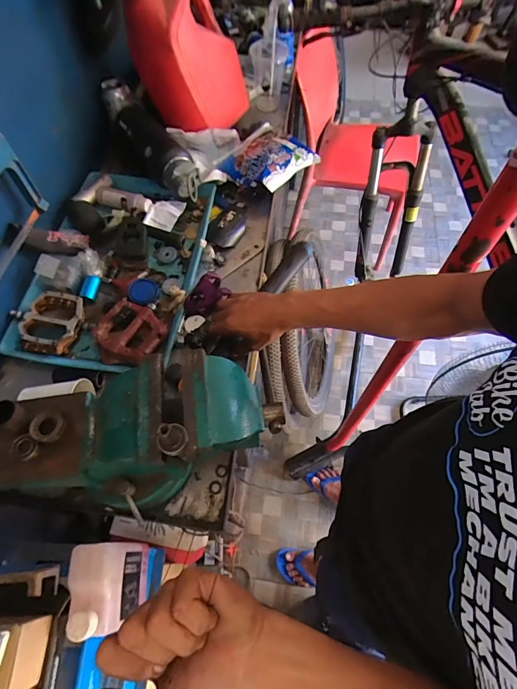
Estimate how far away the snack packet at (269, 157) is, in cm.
80.8
